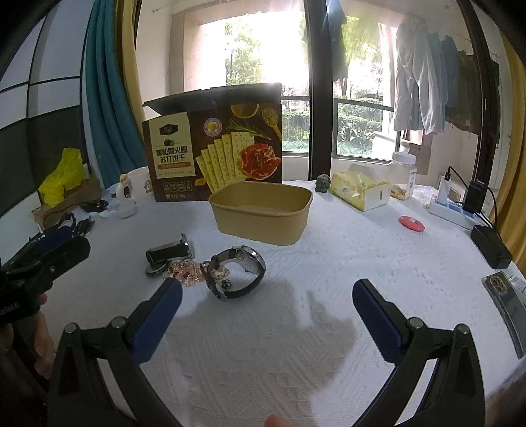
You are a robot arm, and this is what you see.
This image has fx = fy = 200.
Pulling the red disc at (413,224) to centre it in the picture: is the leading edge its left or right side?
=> left
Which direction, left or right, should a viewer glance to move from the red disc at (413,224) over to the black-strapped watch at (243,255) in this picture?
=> left
